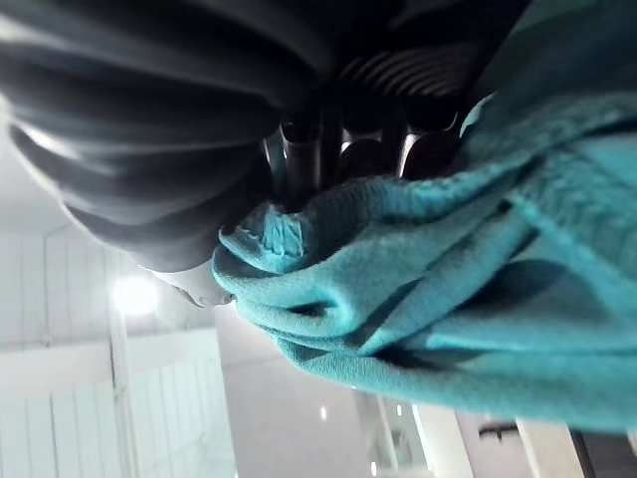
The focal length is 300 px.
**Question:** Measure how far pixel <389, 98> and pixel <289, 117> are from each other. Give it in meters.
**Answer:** 0.023 m

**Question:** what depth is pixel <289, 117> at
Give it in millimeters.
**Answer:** 64 mm

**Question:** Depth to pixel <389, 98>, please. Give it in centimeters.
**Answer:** 6.6 cm

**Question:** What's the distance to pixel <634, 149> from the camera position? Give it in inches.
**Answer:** 1.7 in

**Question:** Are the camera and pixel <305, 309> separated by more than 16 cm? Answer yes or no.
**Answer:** no

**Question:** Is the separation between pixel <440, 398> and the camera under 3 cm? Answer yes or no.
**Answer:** no

